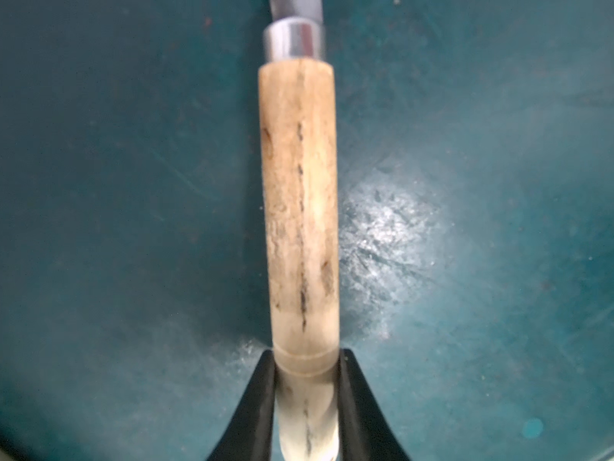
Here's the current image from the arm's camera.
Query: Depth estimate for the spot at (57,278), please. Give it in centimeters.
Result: approx. 8.7 centimeters
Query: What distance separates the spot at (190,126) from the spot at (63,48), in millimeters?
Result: approx. 37 millimeters
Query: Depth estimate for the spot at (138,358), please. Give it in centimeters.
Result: approx. 9.8 centimeters
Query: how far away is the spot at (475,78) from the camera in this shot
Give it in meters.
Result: approx. 0.081 meters
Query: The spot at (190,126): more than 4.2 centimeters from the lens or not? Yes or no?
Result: yes
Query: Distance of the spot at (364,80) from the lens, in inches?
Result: approx. 3.1 inches
